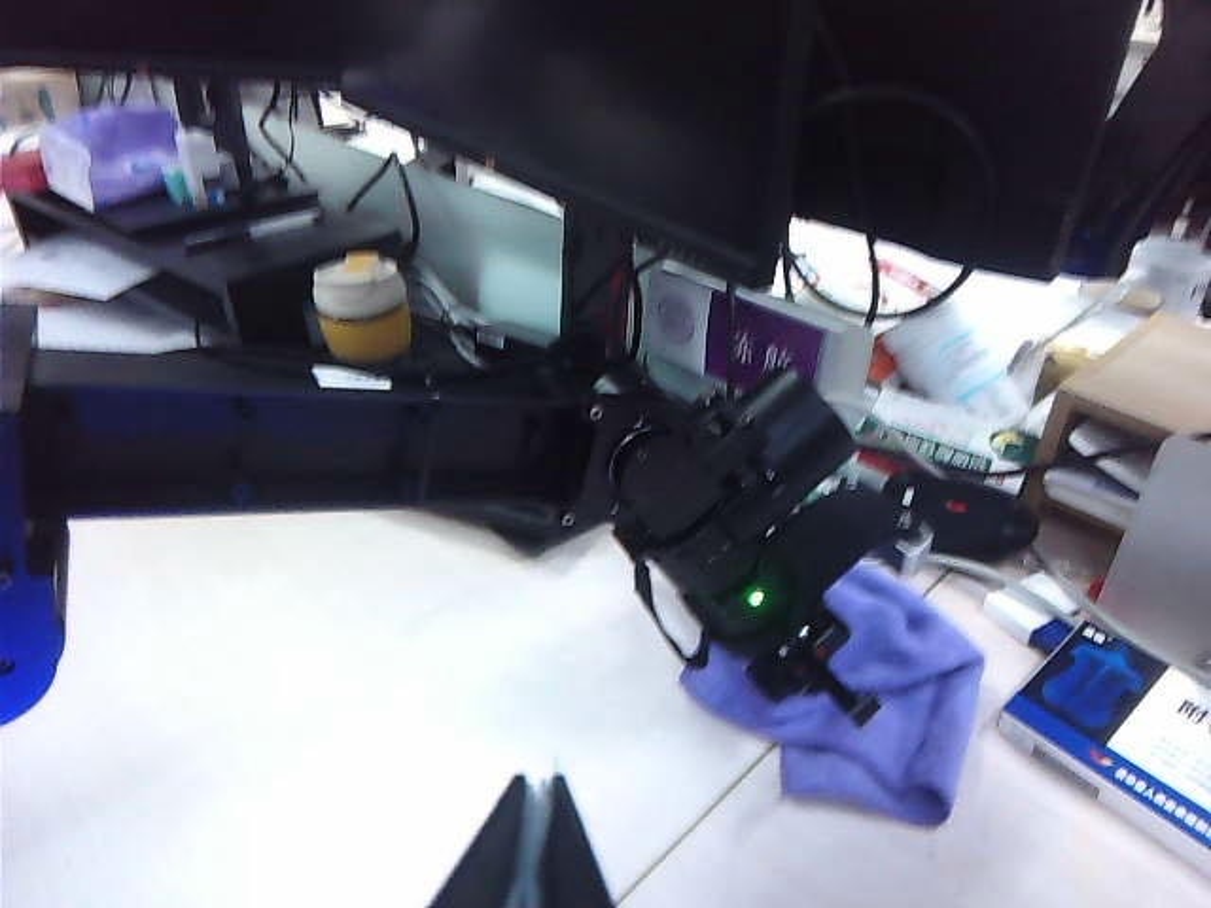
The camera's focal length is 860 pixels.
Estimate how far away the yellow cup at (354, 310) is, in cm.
78.2
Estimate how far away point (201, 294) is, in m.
0.893
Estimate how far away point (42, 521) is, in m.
0.270
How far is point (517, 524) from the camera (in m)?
0.665
